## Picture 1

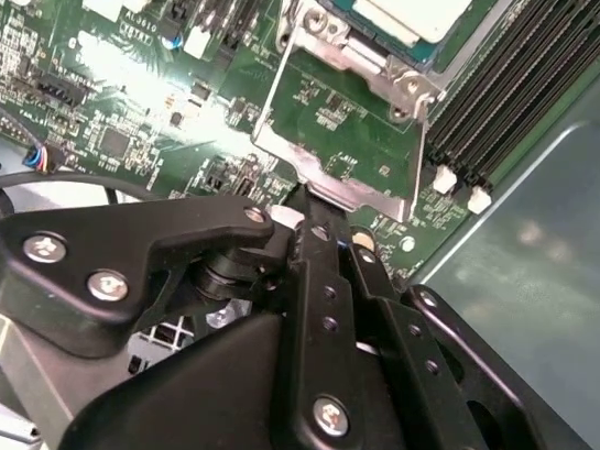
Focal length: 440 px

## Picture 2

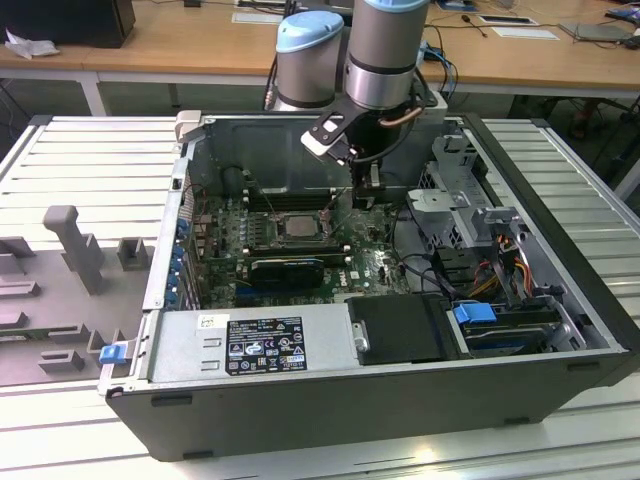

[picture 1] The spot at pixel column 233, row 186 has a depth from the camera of 20 cm.
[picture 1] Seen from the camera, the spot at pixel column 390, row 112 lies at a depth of 19 cm.
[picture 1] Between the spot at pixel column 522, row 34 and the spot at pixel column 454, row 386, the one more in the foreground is the spot at pixel column 454, row 386.
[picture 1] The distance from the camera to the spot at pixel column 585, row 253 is 16 cm.
